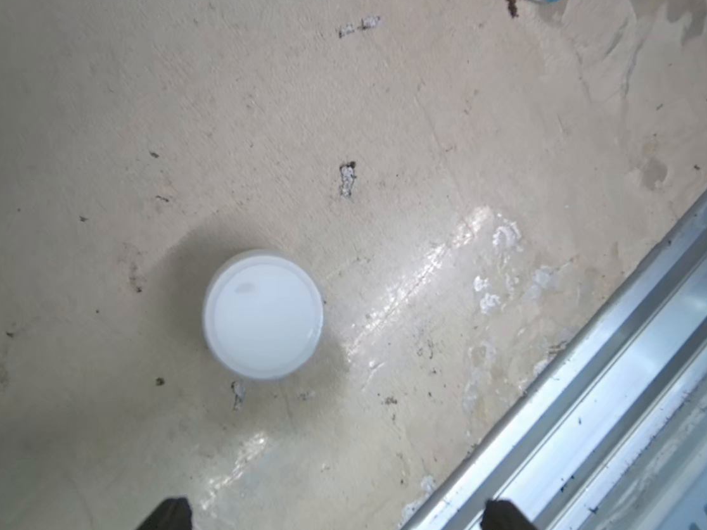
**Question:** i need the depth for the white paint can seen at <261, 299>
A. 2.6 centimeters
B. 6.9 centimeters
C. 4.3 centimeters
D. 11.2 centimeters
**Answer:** D.

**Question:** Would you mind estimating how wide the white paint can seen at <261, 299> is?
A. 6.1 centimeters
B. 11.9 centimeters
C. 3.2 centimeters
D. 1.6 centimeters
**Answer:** C.

